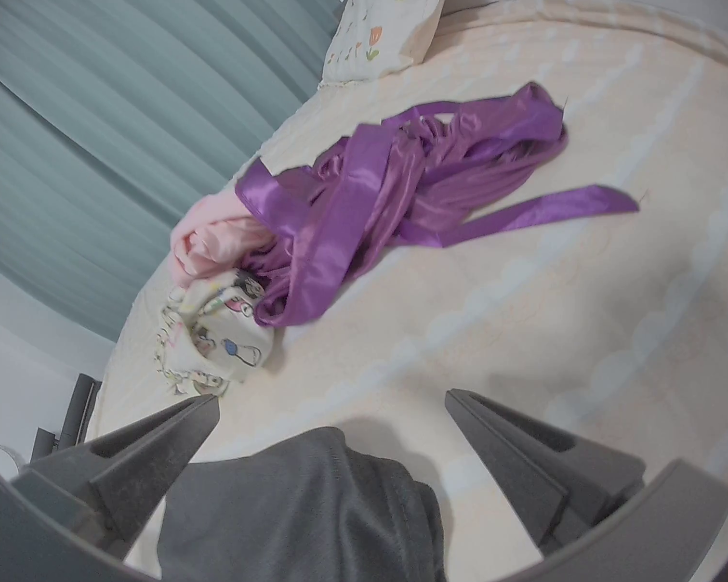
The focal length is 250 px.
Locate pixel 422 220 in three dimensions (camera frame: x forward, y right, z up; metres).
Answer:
(0.183, 0.045, 0.052)

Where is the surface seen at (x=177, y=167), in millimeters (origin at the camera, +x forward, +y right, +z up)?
(1075, -1045, 703)

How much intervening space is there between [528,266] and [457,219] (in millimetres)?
59

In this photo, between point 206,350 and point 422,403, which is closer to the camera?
point 422,403

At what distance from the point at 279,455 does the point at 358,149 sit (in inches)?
9.57

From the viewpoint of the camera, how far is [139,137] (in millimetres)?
872

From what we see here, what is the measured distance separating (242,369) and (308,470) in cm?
10.3

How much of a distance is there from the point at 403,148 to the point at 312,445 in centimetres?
22.1

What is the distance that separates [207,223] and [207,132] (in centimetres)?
131.1

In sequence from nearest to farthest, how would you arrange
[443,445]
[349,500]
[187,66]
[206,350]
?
[349,500]
[443,445]
[206,350]
[187,66]

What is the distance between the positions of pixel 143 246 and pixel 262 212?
1.809 meters

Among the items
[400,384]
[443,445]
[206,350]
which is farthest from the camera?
[206,350]

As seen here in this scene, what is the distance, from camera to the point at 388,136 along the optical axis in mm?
192

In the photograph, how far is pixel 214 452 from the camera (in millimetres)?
203

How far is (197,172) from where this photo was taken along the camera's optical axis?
114.2 cm

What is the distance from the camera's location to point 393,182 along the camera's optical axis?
0.186 m

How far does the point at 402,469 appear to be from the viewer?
12.1cm

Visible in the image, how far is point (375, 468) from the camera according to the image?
11.8 centimetres

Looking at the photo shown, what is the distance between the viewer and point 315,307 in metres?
0.215

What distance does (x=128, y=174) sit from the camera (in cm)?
97.2

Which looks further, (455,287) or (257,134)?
(257,134)

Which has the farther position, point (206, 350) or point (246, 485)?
point (206, 350)

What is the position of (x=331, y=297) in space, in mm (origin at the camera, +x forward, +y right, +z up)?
(214, -27, -6)
